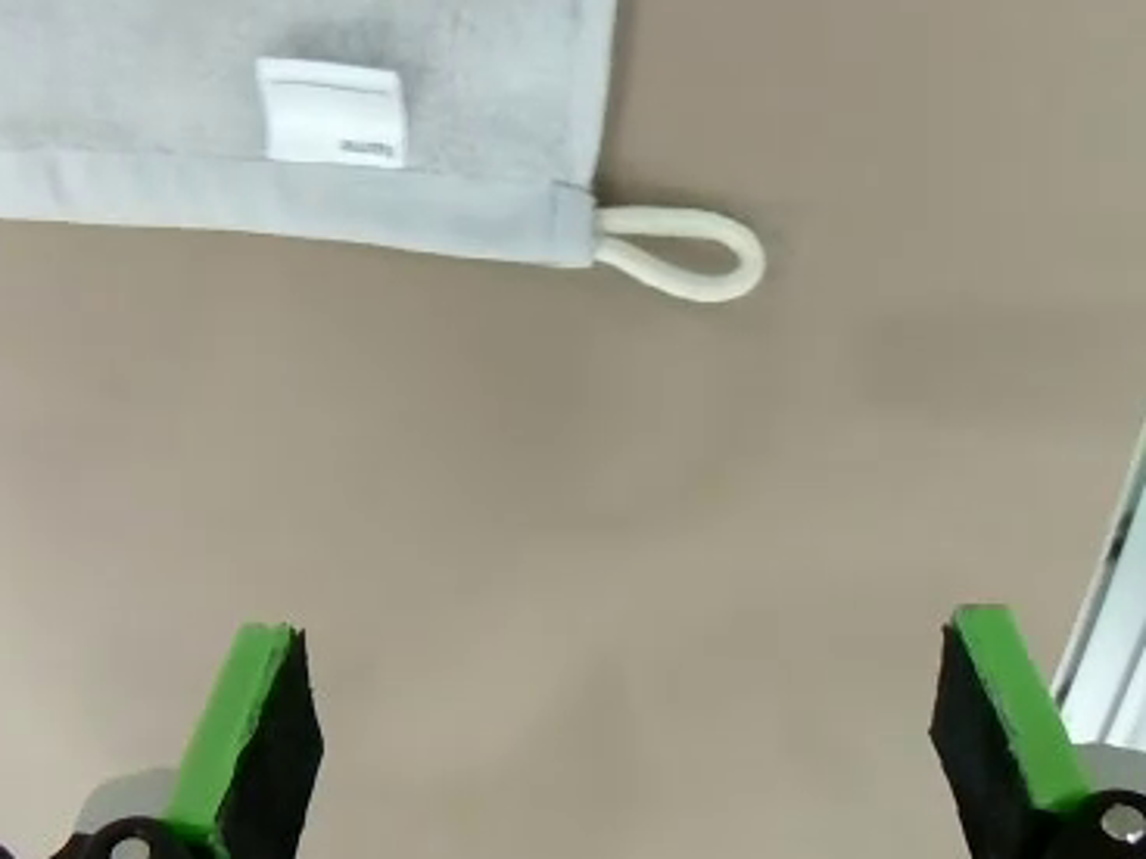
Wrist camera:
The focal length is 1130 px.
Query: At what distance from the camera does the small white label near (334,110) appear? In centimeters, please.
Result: 23.5 cm
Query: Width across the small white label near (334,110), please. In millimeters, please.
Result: 22 mm
